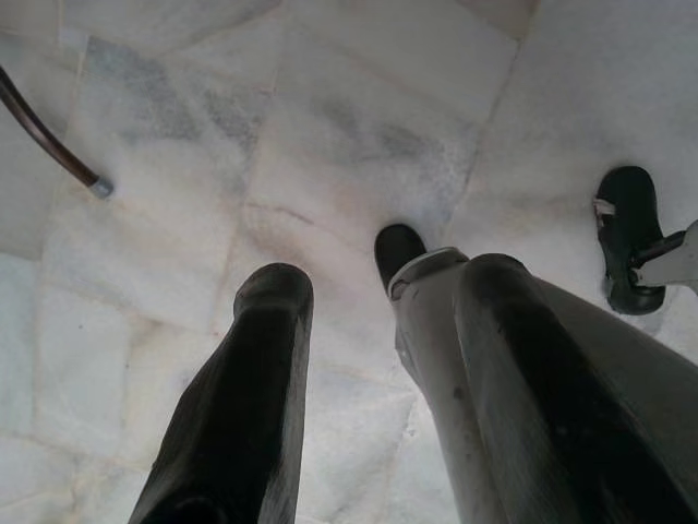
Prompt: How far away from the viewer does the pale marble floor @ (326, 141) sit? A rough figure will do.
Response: Approximately 57 cm.

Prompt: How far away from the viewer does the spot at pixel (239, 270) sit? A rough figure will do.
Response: Approximately 60 cm.

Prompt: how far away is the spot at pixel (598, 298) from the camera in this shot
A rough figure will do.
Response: Approximately 58 cm.

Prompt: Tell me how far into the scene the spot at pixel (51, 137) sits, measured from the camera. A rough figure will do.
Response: Approximately 52 cm.

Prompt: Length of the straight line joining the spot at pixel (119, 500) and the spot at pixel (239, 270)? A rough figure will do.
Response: Approximately 41 cm.

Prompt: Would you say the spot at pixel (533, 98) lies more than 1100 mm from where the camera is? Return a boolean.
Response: False

